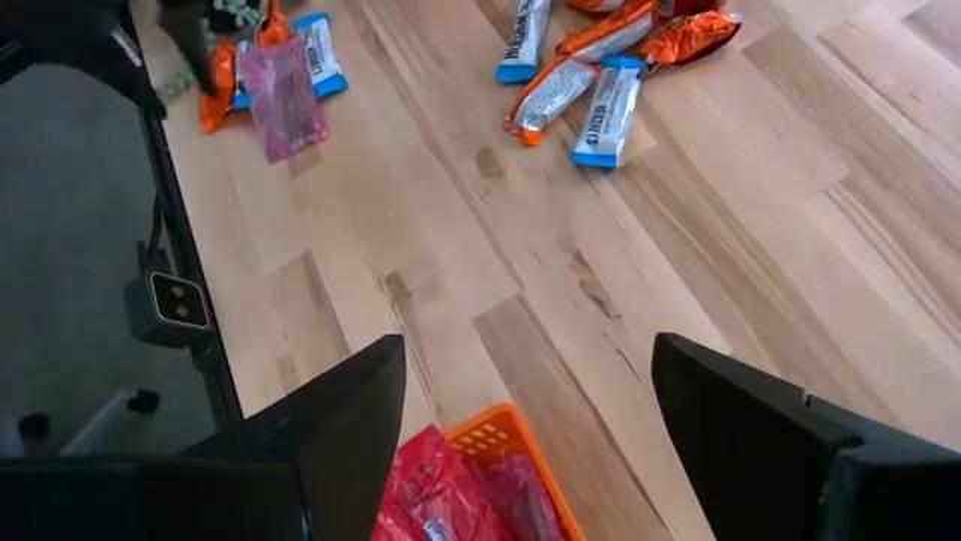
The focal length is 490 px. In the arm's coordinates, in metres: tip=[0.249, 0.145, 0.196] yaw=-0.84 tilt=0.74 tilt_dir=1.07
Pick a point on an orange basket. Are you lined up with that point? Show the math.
Orange basket: at (491, 436)
Going straight down, the gripper lands at: (604, 406)
Gap right in the picture: about -0.059 m
Gap up in the picture: about -0.018 m
Picture right, in the arm's axes = (cos(yaw), sin(yaw)) = (cos(-0.84), sin(-0.84)) = (0.667, -0.745)
Picture up, in the arm's axes = (-sin(yaw), cos(yaw)) = (0.745, 0.667)
Move = gap right * picture right + gap up * picture up = -0.059 * (0.667, -0.745) + (-0.018) * (0.745, 0.667) = (-0.053, 0.032) m
New position = tip + move = (0.249, 0.145) + (-0.053, 0.032) = (0.196, 0.177) m
Distance to move = sqrt((-0.053)^2 + 0.032^2) = 0.062 m
Lined up (within 0.02 m)? 0.062 >= 0.02, so no
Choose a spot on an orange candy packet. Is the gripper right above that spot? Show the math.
Orange candy packet: at (692, 36)
Going straight down, the gripper lands at: (604, 406)
Gap right in the picture: about 0.079 m
Gap up in the picture: about 0.250 m
Picture right, in the arm's axes = (cos(yaw), sin(yaw)) = (cos(-0.84), sin(-0.84)) = (0.667, -0.745)
Picture up, in the arm's axes = (-sin(yaw), cos(yaw)) = (0.745, 0.667)
Move = gap right * picture right + gap up * picture up = 0.079 * (0.667, -0.745) + 0.250 * (0.745, 0.667) = (0.239, 0.108) m
New position = tip + move = (0.249, 0.145) + (0.239, 0.108) = (0.488, 0.253) m
Distance to move = sqrt(0.239^2 + 0.108^2) = 0.262 m
Lined up (within 0.02 m)? 0.262 >= 0.02, so no
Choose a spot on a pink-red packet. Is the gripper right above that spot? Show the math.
Pink-red packet: at (286, 107)
Going straight down, the gripper lands at: (604, 406)
Gap right in the picture: about -0.258 m
Gap up in the picture: about 0.257 m
Picture right, in the arm's axes = (cos(yaw), sin(yaw)) = (cos(-0.84), sin(-0.84)) = (0.667, -0.745)
Picture up, in the arm's axes = (-sin(yaw), cos(yaw)) = (0.745, 0.667)
Move = gap right * picture right + gap up * picture up = -0.258 * (0.667, -0.745) + 0.257 * (0.745, 0.667) = (0.019, 0.364) m
New position = tip + move = (0.249, 0.145) + (0.019, 0.364) = (0.268, 0.509) m
Distance to move = sqrt(0.019^2 + 0.364^2) = 0.364 m
Lined up (within 0.02 m)? 0.364 >= 0.02, so no
